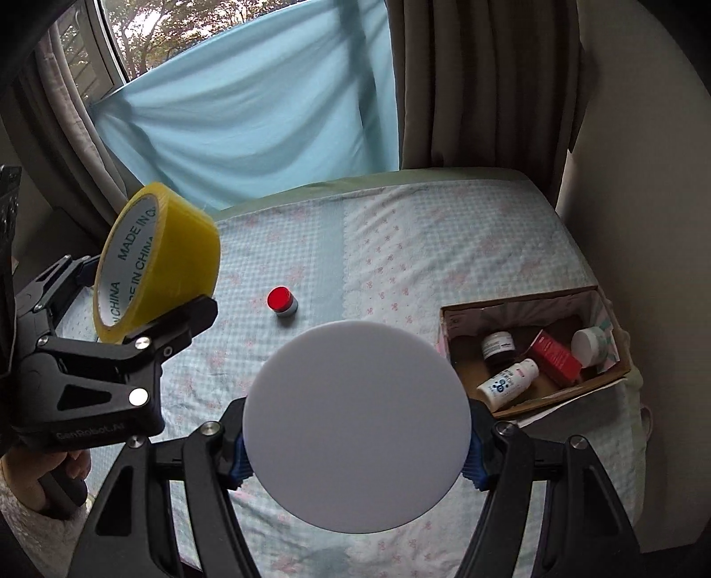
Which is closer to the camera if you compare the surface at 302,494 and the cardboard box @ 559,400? the surface at 302,494
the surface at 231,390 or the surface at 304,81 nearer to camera the surface at 231,390
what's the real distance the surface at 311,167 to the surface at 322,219 40.2 cm
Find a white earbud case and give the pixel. no white earbud case visible
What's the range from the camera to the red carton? 33.4 cm
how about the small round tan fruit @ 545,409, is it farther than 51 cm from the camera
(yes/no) no small round tan fruit in view
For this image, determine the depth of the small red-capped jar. 50.5 cm
